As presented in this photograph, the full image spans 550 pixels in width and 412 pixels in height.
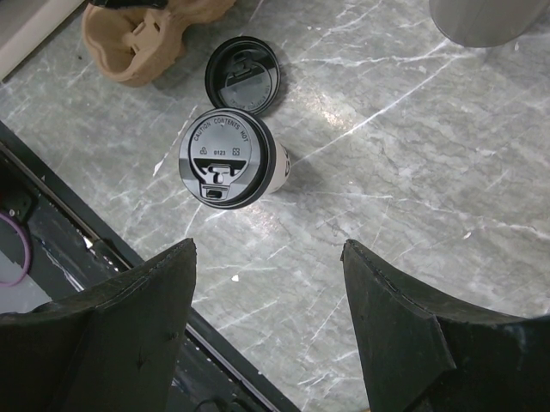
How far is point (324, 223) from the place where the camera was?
0.38 meters

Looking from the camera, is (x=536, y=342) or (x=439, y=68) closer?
(x=536, y=342)

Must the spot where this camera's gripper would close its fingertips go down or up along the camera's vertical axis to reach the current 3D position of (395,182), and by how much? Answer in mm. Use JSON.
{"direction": "up", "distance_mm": 41}

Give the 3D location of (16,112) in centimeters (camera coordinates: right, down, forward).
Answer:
(-41.2, -14.4, 52.1)

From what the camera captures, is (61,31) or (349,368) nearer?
(349,368)

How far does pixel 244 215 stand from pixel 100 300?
331 mm

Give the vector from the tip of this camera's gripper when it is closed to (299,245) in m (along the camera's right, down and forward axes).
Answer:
(0.026, 0.030, 0.244)

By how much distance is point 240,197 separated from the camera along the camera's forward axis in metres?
0.28

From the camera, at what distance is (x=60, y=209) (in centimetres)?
50.3

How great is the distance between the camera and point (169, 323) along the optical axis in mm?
112

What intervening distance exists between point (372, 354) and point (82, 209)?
505 mm

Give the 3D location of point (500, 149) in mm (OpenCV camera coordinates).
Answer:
(214, -53, 327)

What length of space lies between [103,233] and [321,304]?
0.32 metres

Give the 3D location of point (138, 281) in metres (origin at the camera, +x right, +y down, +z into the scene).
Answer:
(-0.040, 0.022, 0.094)

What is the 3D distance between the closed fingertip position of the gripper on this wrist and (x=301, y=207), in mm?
243

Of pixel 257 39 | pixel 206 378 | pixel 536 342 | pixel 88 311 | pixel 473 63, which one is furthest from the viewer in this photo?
pixel 206 378

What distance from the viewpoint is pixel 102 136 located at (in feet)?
1.55

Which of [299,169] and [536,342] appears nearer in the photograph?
[536,342]

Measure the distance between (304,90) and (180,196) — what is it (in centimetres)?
20.5

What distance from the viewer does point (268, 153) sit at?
28.2 cm

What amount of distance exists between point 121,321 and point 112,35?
0.42m

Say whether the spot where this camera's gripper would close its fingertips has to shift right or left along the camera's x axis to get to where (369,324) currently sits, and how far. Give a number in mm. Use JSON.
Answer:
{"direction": "right", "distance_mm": 32}

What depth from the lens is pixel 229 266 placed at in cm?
42.1

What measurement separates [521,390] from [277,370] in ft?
1.34

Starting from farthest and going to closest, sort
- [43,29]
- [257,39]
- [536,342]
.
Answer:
[43,29] > [257,39] > [536,342]

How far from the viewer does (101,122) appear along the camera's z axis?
0.47m

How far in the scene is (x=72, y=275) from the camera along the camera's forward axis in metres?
0.49
